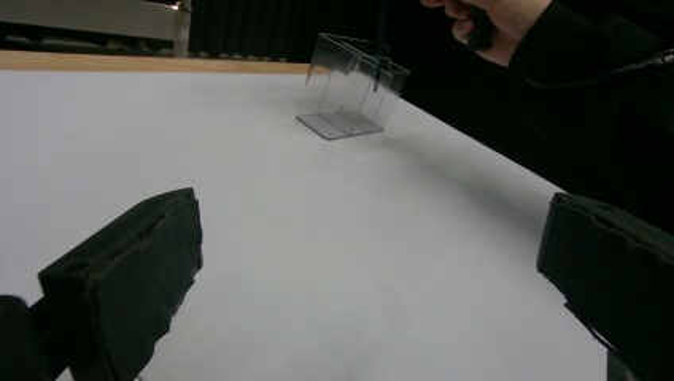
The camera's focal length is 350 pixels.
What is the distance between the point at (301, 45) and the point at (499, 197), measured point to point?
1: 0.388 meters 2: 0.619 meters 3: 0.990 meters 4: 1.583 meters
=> 3
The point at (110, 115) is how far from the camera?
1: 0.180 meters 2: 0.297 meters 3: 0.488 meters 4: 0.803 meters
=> 2
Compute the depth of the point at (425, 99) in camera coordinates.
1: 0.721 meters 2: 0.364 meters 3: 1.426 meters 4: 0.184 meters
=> 1
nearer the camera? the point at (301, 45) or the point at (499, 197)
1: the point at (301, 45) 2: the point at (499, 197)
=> 2
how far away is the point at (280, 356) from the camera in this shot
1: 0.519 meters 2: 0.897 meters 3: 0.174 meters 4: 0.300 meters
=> 3
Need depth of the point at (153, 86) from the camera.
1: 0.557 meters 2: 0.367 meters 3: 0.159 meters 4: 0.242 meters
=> 2
